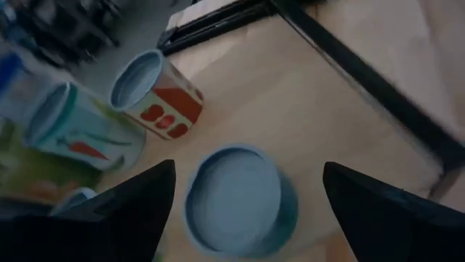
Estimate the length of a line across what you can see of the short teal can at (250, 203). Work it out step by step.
Real size ≈ 6.7 cm
Edge pixels: (188, 192), (297, 212)
Apparent size = √((297 − 188)² + (212 − 192)²) = 111 px
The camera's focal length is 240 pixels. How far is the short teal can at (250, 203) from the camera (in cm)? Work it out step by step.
Depth = focal length × real size / apparent size = 240 × 6.7 / 111 = 14.5 cm
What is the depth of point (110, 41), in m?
3.065
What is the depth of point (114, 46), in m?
3.193
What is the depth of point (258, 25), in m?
0.250
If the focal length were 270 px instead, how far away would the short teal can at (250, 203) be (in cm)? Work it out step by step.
Depth = focal length × real size / apparent size = 270 × 6.7 / 111 = 16.3 cm
